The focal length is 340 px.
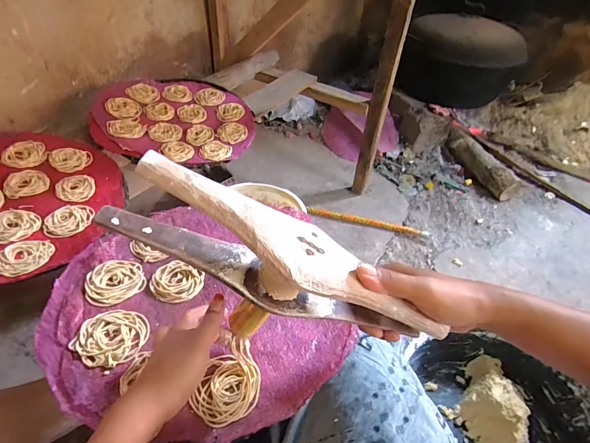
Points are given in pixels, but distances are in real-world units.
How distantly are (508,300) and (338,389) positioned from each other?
0.850 ft

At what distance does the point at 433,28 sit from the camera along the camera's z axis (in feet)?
4.58

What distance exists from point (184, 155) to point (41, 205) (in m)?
0.28

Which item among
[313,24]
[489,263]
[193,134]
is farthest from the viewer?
[313,24]

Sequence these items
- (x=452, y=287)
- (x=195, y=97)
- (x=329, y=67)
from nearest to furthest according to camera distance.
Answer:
(x=452, y=287) < (x=195, y=97) < (x=329, y=67)

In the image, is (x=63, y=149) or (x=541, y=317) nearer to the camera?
(x=541, y=317)

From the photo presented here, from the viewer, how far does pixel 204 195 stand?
0.27 metres

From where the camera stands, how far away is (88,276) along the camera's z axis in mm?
457

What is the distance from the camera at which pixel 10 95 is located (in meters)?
0.82

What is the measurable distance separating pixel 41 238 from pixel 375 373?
564 mm

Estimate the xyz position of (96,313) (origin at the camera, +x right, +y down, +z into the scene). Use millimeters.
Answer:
(-244, 113, 424)

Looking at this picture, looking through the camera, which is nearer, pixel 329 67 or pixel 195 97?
pixel 195 97

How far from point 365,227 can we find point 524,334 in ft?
2.75

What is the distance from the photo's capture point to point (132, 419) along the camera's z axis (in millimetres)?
250

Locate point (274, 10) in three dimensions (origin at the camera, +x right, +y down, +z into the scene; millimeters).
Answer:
(-61, -638, 1044)

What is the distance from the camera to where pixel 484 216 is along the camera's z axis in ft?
4.00

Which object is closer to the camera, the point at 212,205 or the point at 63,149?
the point at 212,205

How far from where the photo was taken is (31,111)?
871 millimetres

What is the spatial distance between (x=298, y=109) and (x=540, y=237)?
1.07m

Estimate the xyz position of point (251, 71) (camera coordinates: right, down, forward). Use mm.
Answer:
(-144, -494, 1135)

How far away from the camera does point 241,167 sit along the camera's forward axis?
1346 millimetres

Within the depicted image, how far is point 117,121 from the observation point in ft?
2.58

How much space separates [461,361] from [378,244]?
0.39 metres
